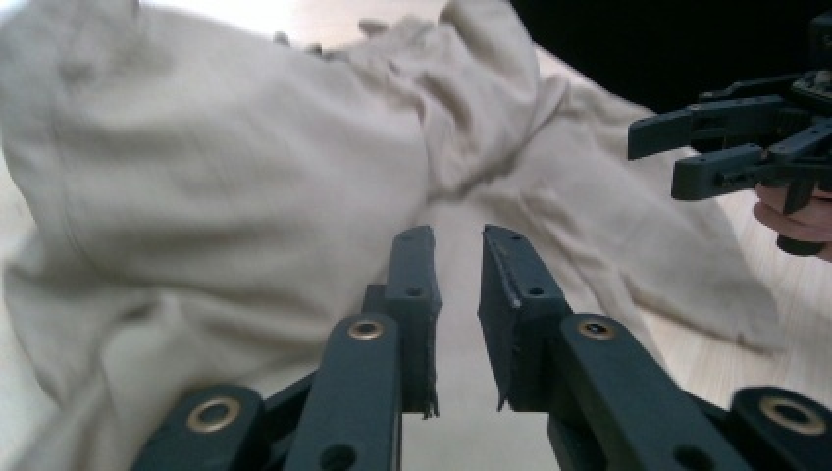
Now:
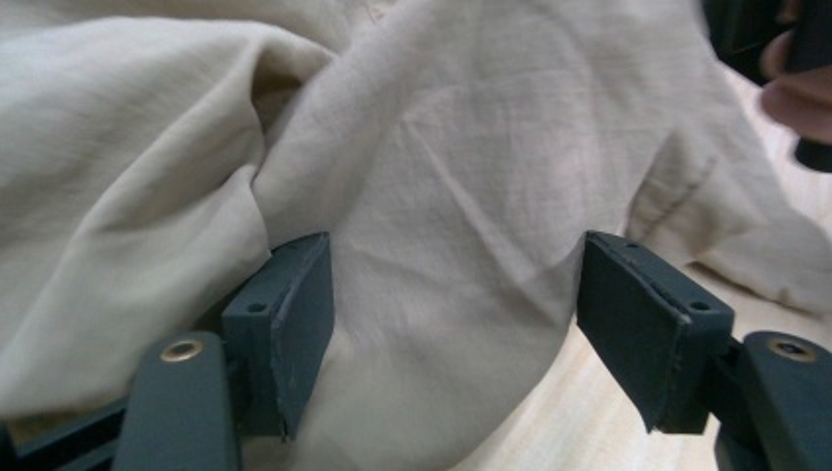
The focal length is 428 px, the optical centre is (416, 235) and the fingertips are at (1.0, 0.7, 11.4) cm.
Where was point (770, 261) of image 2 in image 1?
[729, 311]
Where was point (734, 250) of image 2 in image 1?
[701, 303]
